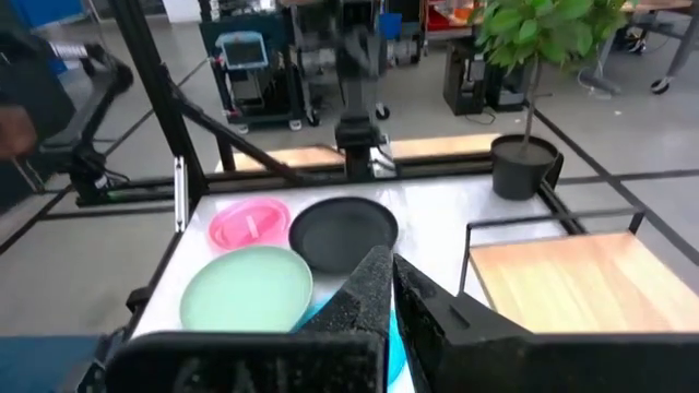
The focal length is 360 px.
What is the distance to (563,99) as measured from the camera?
2777 mm

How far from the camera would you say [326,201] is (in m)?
0.690

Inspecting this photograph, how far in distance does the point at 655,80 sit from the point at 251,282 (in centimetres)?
375.2

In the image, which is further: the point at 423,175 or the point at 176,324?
the point at 423,175

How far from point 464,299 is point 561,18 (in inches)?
19.83

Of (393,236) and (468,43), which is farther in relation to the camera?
(468,43)

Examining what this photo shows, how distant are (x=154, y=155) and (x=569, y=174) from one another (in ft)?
9.071

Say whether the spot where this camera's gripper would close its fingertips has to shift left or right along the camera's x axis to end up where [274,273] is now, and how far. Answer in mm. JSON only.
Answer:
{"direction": "left", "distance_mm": 135}

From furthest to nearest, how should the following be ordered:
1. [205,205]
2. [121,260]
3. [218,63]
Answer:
[218,63]
[121,260]
[205,205]

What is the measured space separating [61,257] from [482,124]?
2.670 meters

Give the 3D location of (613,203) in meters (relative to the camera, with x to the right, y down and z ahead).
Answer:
(1.312, 0.029, 1.763)

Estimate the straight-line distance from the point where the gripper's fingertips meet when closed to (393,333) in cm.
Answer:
40.7

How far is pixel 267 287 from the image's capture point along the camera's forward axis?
56.2 cm

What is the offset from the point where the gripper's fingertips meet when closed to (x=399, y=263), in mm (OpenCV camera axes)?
(2, -1, -17)

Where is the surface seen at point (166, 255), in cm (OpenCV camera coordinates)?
(-33.9, 10.6, 64.4)

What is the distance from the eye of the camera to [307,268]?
0.548m

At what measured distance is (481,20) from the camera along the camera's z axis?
0.527 m

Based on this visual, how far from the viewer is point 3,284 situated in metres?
1.669

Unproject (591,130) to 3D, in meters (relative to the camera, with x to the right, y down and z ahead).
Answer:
(1.612, -0.454, 2.365)

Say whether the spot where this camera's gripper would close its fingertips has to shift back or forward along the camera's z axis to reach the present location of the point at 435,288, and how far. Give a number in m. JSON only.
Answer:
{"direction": "back", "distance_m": 0.033}

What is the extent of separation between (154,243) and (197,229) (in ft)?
4.412

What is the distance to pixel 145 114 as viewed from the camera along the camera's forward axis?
10.829ft

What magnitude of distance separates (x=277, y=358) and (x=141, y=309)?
2.064 feet

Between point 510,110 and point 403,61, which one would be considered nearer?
point 403,61

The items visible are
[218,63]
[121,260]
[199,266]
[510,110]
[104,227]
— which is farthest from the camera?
[510,110]

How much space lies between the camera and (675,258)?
147.2cm

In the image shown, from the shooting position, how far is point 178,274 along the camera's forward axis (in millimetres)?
604
